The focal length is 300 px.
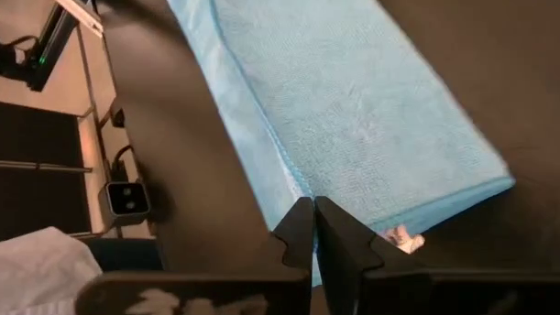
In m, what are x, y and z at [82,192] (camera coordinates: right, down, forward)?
(-1.485, 0.266, 2.232)

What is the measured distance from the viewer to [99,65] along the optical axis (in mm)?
2472

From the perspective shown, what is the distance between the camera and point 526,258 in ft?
0.508

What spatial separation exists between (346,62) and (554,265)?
6.45 inches

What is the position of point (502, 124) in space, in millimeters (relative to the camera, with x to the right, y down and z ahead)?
(126, -19, 165)

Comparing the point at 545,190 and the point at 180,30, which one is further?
the point at 180,30

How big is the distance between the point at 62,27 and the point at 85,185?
2.063 metres

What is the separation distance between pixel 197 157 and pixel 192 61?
0.359ft

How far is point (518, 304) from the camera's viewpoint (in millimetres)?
34

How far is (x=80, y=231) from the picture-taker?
2097mm

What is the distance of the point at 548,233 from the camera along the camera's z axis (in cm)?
15.0

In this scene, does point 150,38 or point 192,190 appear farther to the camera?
point 150,38

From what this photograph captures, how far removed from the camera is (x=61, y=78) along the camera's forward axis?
2.582m

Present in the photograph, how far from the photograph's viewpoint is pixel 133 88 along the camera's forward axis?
0.403 metres

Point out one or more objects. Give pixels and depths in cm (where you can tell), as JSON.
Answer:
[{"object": "folded layers", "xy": [345, 111], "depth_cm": 19.6}, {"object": "small white tag", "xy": [403, 236]}]

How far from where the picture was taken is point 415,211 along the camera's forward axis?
0.539ft

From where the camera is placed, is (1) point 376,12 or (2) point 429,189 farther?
(1) point 376,12

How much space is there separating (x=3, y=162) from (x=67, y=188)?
390 millimetres
